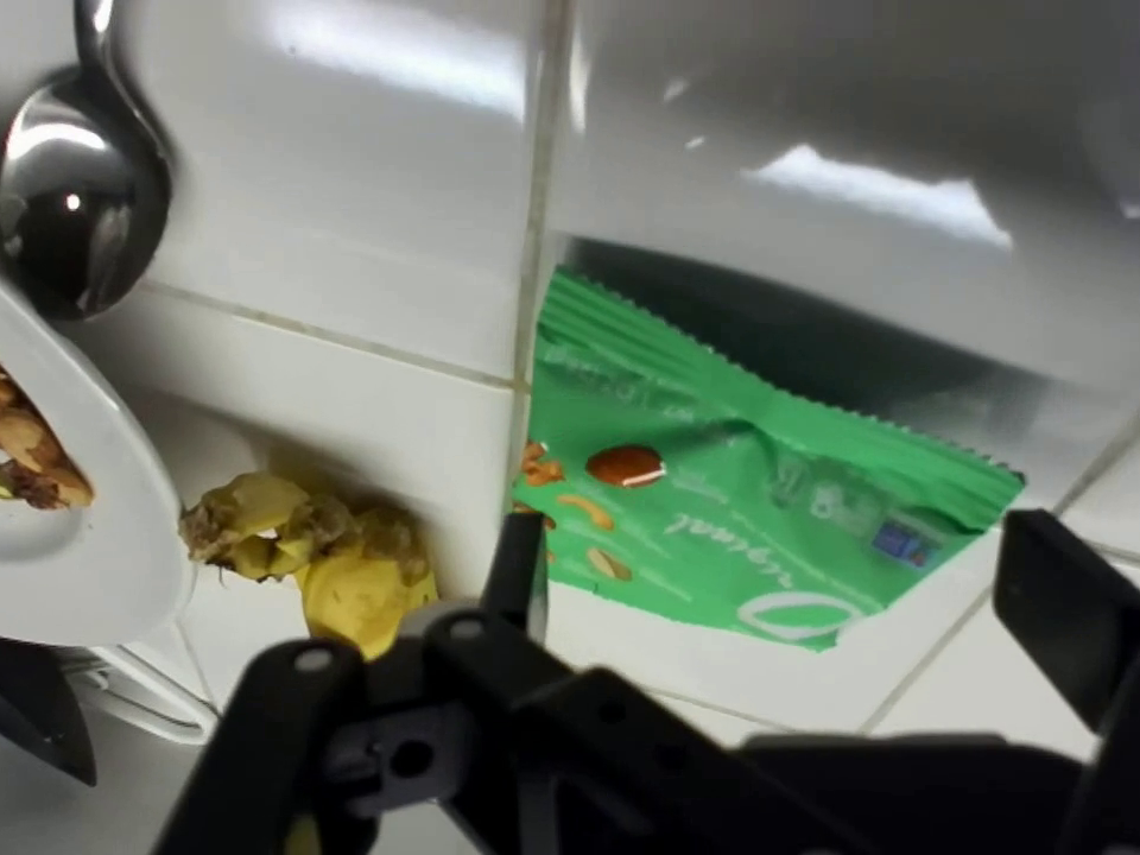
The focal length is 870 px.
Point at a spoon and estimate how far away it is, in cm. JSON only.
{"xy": [84, 190], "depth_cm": 15.4}
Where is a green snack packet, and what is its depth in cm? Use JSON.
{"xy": [726, 475], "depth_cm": 15.2}
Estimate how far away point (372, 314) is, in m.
0.175
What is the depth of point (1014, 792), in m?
0.088
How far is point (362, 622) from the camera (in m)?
0.213
